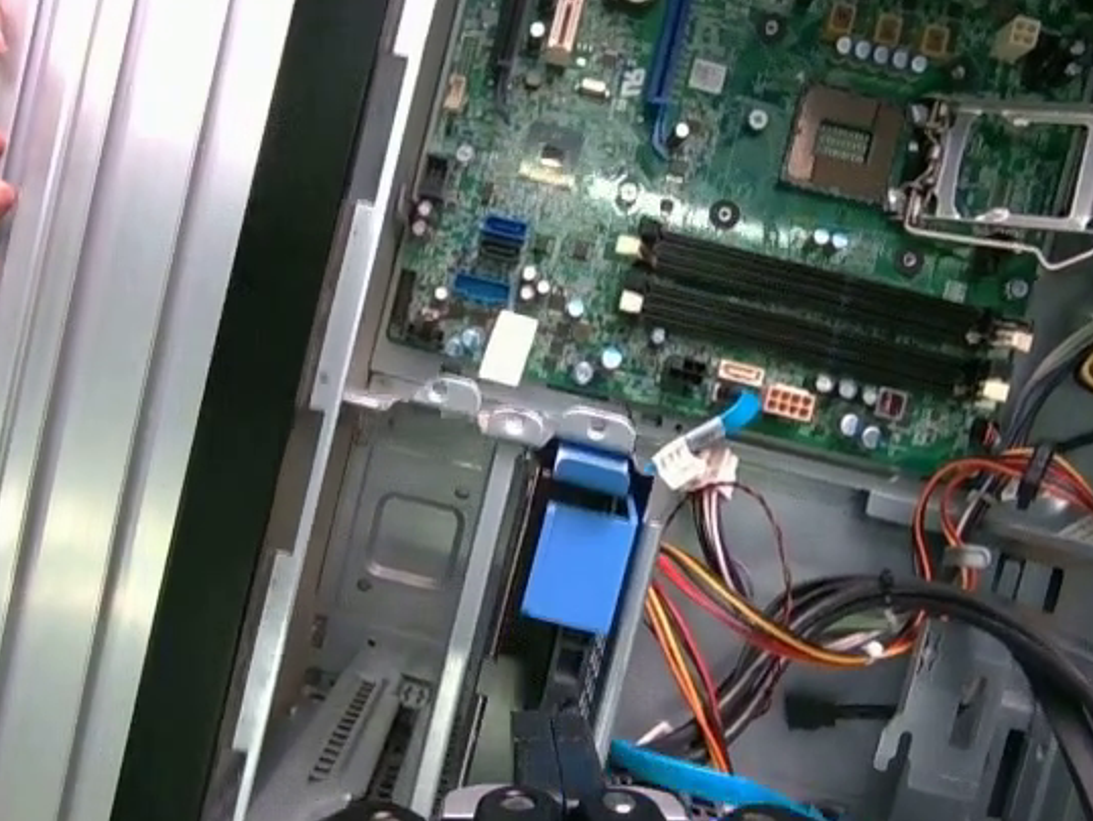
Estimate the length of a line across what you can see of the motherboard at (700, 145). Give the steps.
True size ≈ 23.2 cm
Opposite edges: (440, 91), (1042, 216)
Size in pixels = √((1042 - 440)² + (216 - 91)²) = 615 px
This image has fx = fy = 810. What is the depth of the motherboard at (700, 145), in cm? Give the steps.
Distance = focal length · true size / size in pixels = 810 · 23.2 / 615 = 30.6 cm
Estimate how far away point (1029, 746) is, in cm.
31.9
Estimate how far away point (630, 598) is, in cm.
19.1
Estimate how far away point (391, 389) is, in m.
0.33
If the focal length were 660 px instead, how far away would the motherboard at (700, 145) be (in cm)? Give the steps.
Distance = focal length · true size / size in pixels = 660 · 23.2 / 615 = 24.9 cm
